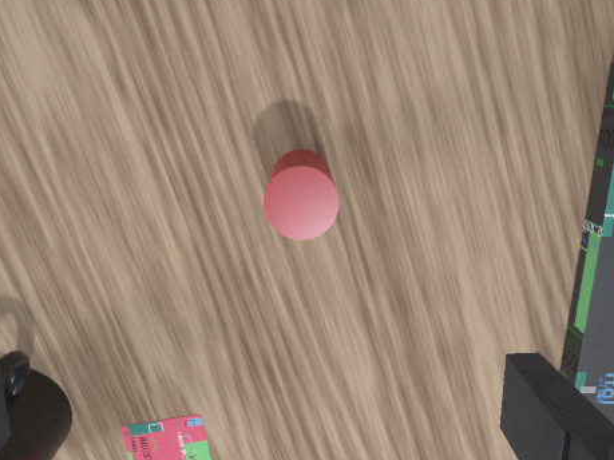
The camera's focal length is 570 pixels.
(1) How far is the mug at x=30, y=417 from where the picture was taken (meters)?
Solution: 0.335 m
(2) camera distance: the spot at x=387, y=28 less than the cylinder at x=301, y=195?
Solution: no
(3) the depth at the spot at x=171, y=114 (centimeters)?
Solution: 33.0 cm
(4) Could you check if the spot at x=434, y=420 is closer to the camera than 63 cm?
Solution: yes
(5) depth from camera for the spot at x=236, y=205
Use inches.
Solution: 13.5 in
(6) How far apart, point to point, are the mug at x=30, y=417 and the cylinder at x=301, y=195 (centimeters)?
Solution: 21.1 cm
